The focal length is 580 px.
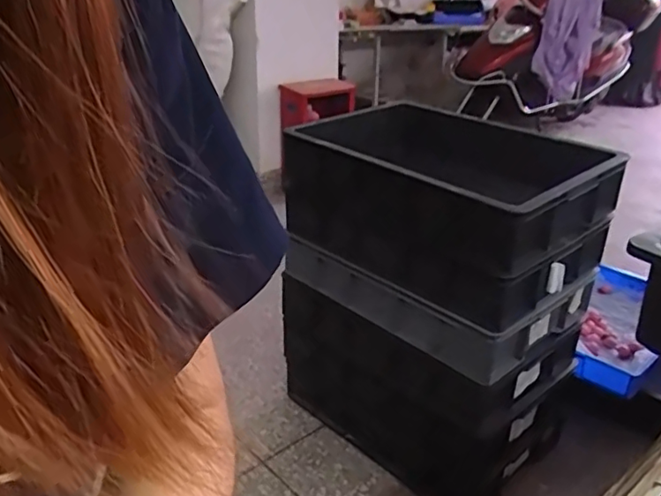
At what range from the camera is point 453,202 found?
1.056m

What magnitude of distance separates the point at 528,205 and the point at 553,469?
2.434ft

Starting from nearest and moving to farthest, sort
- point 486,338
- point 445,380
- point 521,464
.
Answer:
1. point 486,338
2. point 445,380
3. point 521,464

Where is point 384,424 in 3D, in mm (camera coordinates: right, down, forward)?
(129, 423, 1385)

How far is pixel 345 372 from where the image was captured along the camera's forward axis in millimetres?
1419

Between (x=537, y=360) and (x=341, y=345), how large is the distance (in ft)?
1.447

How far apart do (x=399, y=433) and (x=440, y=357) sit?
321 millimetres

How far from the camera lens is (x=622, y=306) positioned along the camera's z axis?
1897 mm

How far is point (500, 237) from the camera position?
3.227 ft

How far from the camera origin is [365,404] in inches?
55.34

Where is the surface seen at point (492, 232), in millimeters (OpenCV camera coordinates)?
(278, -26, 991)

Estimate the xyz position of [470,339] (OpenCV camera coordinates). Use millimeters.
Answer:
(259, 169, 1068)

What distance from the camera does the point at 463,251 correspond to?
108.2cm

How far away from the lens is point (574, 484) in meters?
1.321

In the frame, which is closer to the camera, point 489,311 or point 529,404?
point 489,311

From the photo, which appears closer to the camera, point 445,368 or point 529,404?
point 445,368

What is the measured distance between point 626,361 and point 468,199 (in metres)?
0.909

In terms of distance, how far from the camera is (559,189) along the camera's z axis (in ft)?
3.217

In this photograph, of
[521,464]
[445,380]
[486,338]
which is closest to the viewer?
[486,338]

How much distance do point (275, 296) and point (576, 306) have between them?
72.6cm

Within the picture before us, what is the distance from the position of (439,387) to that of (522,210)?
448 mm

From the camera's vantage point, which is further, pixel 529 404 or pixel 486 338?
pixel 529 404
